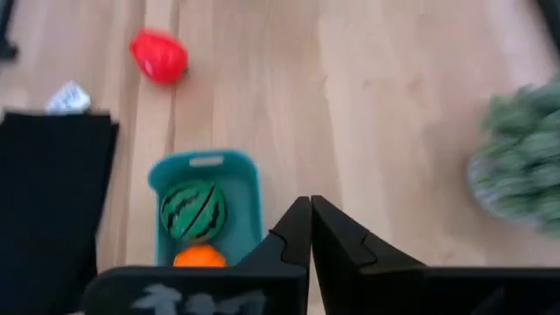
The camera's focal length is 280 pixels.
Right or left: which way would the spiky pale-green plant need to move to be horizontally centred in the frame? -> left
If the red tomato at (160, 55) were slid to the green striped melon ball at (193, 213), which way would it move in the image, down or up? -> down
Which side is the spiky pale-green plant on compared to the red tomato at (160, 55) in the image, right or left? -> right
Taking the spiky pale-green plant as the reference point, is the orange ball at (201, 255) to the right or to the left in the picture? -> left
